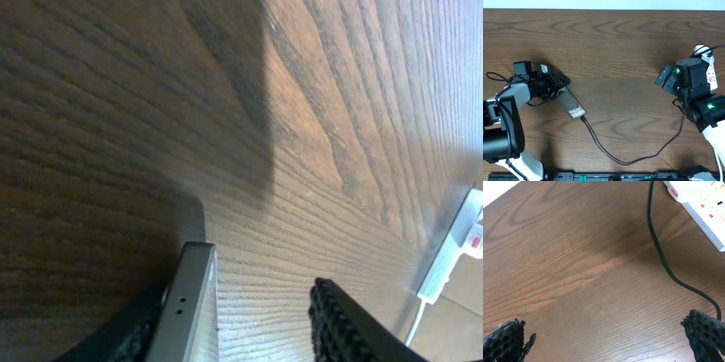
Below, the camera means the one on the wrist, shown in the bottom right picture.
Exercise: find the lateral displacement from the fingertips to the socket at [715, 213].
right by 18 cm
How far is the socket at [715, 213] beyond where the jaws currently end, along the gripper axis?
roughly 20 cm
